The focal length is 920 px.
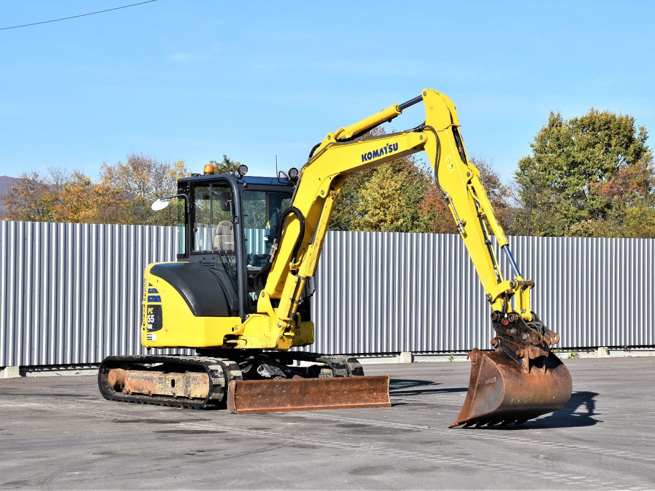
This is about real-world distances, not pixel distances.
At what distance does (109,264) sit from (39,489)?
12.3 metres

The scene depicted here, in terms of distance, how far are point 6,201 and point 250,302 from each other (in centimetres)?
5806

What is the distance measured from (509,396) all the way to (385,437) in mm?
1378

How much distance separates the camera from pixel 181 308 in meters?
13.0

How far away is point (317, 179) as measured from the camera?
12.8 m

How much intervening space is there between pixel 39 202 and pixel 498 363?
5876 cm

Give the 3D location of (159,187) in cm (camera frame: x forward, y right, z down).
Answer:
(6313, -1146, -393)

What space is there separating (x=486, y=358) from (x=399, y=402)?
4.01 metres

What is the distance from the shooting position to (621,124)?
181ft

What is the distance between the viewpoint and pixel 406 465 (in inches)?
317

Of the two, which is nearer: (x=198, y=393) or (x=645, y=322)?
(x=198, y=393)

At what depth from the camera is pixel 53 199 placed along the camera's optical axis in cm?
6389

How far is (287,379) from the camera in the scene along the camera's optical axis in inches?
483

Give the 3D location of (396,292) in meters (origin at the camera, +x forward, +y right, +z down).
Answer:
(22.28, 1.68, 1.14)

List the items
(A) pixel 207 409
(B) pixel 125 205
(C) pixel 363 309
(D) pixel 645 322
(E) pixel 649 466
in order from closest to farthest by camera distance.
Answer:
(E) pixel 649 466, (A) pixel 207 409, (C) pixel 363 309, (D) pixel 645 322, (B) pixel 125 205

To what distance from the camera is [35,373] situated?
18.3 m

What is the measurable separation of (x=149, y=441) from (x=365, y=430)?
2.42 metres

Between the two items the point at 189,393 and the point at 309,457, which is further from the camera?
the point at 189,393

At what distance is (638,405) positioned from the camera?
13.4 m

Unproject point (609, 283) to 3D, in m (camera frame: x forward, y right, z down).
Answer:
(25.32, 7.79, 1.05)

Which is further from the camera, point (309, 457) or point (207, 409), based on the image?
point (207, 409)

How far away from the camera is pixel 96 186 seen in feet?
215

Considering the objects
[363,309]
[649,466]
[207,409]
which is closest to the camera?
[649,466]
